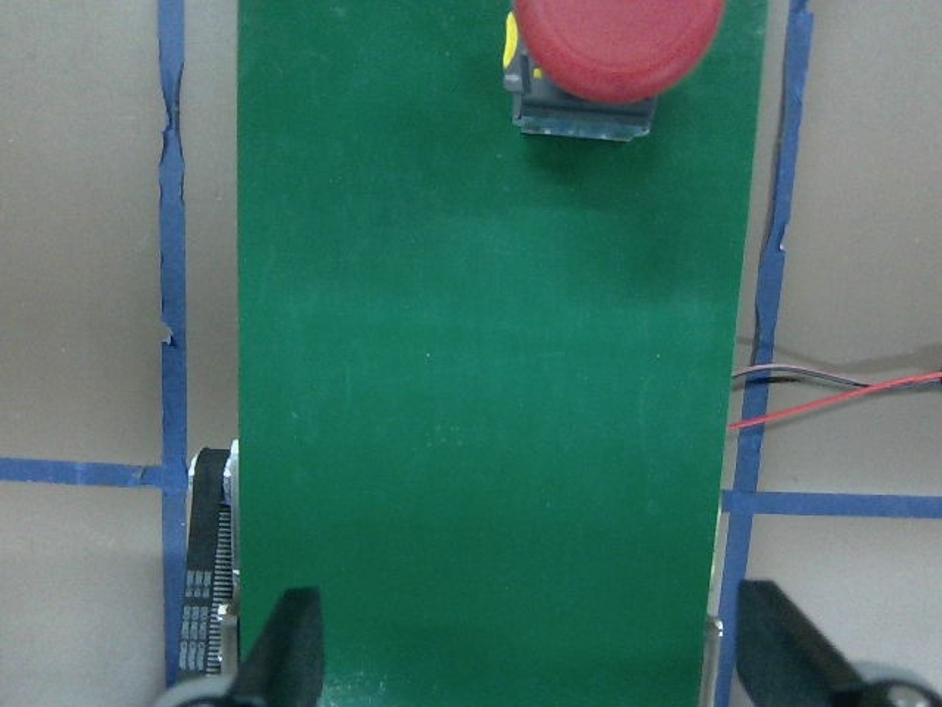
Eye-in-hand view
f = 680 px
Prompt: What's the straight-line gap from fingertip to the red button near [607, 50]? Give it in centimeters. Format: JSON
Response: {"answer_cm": 12.3}

